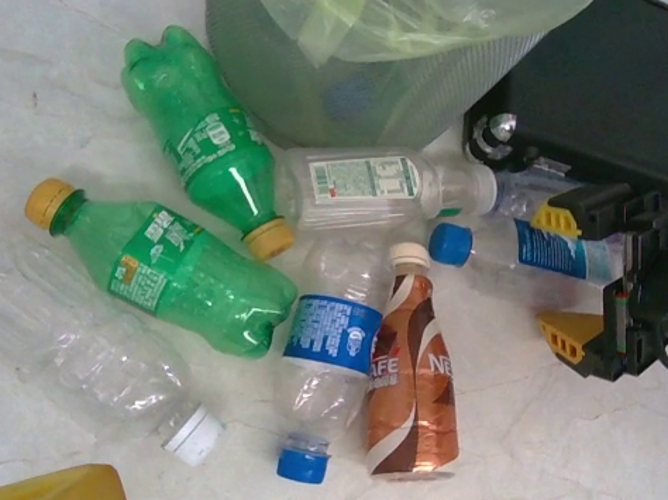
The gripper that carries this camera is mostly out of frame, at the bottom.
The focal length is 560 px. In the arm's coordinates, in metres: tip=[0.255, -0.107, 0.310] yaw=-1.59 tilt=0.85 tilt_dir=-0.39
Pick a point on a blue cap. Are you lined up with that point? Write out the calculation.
Blue cap: pixel (450, 240)
Where the gripper would land if lowered straight down: (224, 475)
Gap right in the image ≈ 0.143 m
Gap up in the image ≈ 0.165 m
Image right, in the arm's axes = (cos(yaw), sin(yaw)) = (cos(-1.59), sin(-1.59)) = (-0.019, -1.000)
Image up, in the arm's axes = (-sin(yaw), cos(yaw)) = (1.000, -0.019)
Move = gap right × image right + gap up × image up = 0.143 × (-0.019, -1.000) + 0.165 × (1.000, -0.019) = (0.162, -0.146) m
New position = tip + move = (0.255, -0.107) + (0.162, -0.146) = (0.417, -0.253) m
Length of the move = √(0.162² + (-0.146)²) = 0.218 m
Lined up (within 0.02 m)? 0.218 ≥ 0.02, so no
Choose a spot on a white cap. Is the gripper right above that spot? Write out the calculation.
White cap: pixel (199, 434)
Where the gripper would land if lowered straight down: (224, 475)
Gap right in the image ≈ -0.019 m
Gap up in the image ≈ 0.023 m
Image right, in the arm's axes = (cos(yaw), sin(yaw)) = (cos(-1.59), sin(-1.59)) = (-0.019, -1.000)
Image up, in the arm's axes = (-sin(yaw), cos(yaw)) = (1.000, -0.019)
Move = gap right × image right + gap up × image up = -0.019 × (-0.019, -1.000) + 0.023 × (1.000, -0.019) = (0.023, 0.019) m
New position = tip + move = (0.255, -0.107) + (0.023, 0.019) = (0.278, -0.088) m
Length of the move = √(0.023² + 0.019²) = 0.030 m
Lined up (within 0.02 m)? 0.030 ≥ 0.02, so no
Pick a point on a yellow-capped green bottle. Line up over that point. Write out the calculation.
Yellow-capped green bottle: pixel (148, 255)
Where the gripper would land if lowered straight down: (224, 475)
Gap right in the image ≈ -0.057 m
Gap up in the image ≈ 0.118 m
Image right, in the arm's axes = (cos(yaw), sin(yaw)) = (cos(-1.59), sin(-1.59)) = (-0.019, -1.000)
Image up, in the arm's axes = (-sin(yaw), cos(yaw)) = (1.000, -0.019)
Move = gap right × image right + gap up × image up = -0.057 × (-0.019, -1.000) + 0.118 × (1.000, -0.019) = (0.119, 0.055) m
New position = tip + move = (0.255, -0.107) + (0.119, 0.055) = (0.374, -0.052) m
Length of the move = √(0.119² + 0.055²) = 0.131 m
Lined up already (within 0.02 m)? 0.131 ≥ 0.02, so no
